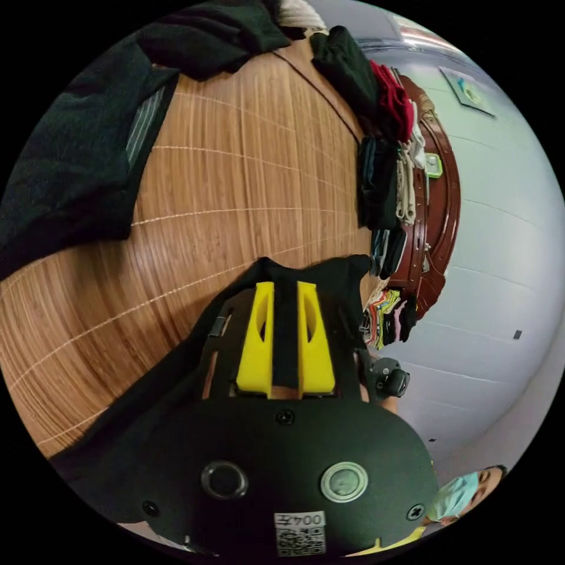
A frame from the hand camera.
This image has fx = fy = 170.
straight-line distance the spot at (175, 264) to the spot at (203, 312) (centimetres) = 5.4
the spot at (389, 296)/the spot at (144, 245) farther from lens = spot at (389, 296)
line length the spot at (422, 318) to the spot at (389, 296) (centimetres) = 67.7
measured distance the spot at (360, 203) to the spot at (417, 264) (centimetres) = 106.4
